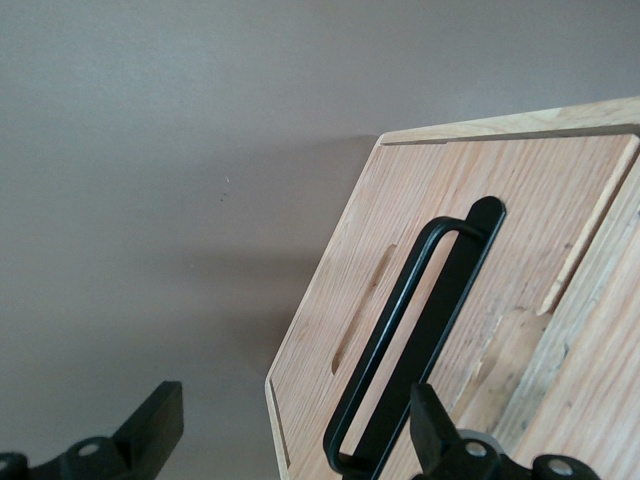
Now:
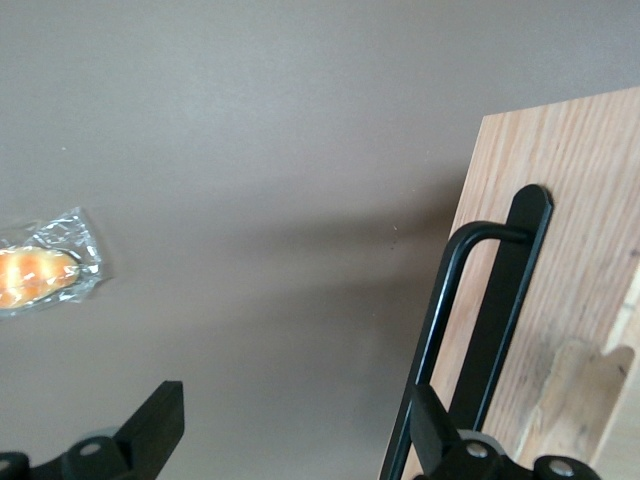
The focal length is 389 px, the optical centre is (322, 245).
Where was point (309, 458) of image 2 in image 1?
[95, 418]
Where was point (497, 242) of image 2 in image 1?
moved
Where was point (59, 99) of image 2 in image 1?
out of view
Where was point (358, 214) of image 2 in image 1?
[191, 156]
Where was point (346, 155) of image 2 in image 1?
[187, 92]
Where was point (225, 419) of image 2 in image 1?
out of view
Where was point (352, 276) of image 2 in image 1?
[175, 221]
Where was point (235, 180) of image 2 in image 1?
[52, 84]
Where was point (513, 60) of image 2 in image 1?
[362, 48]
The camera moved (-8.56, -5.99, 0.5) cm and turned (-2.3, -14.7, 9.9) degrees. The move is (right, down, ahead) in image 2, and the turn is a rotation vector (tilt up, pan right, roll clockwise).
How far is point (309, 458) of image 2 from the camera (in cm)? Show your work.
In image 1: (95, 418)
Lens distortion: small
With the camera's turn undone = (95, 418) rotated by (2.3, 14.7, -9.9) degrees = (243, 409)
Shift in x = 243 - 309 = -66 px
Pixels from centre = 243 - 322 = -79 px
Depth = (focal length × move right - pixels from centre × move ahead) / shift = (389 × (-8.56) - (-79) × 0.5) / (-66) = (-3329.84 - (-39.5)) / (-66) = -3290.34 / (-66) = 49.9 cm
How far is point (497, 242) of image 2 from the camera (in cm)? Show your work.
In image 1: it moved, so can't triangulate
Depth ≈ 20.4 cm
